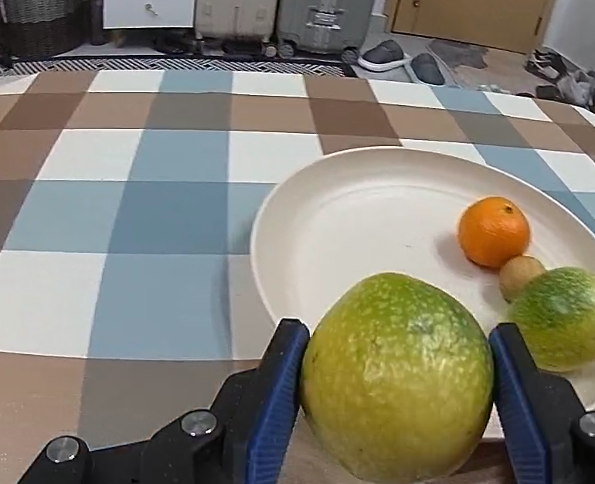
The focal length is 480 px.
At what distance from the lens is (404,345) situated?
9.5 cm

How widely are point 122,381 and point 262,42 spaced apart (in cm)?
166.1

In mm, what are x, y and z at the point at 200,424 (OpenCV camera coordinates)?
(-20, 34, 85)

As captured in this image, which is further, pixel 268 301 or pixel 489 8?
pixel 489 8

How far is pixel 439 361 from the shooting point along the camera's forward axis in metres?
0.09

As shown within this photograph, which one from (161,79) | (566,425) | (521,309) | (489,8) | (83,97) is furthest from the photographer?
(489,8)

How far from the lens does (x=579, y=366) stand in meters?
0.17

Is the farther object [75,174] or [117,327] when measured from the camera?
[75,174]

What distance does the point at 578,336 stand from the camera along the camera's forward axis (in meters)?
0.17

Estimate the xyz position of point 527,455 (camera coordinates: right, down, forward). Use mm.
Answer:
(42, 42, 77)

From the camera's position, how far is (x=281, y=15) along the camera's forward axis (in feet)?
5.18

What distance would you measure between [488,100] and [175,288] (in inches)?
15.11

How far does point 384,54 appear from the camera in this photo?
1.68m

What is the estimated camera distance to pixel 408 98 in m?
0.42

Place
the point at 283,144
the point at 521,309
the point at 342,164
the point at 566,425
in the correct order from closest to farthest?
the point at 566,425
the point at 521,309
the point at 342,164
the point at 283,144

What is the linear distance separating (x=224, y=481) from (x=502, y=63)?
7.794ft

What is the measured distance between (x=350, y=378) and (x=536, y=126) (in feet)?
1.38

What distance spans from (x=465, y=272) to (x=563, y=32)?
250.7 cm

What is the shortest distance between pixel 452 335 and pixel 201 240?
17.8 centimetres

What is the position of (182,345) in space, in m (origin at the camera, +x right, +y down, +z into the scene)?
(-0.051, 0.045, 0.201)

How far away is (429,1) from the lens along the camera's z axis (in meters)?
2.04

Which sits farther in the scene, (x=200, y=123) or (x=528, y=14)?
(x=528, y=14)

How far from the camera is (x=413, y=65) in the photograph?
64.57 inches
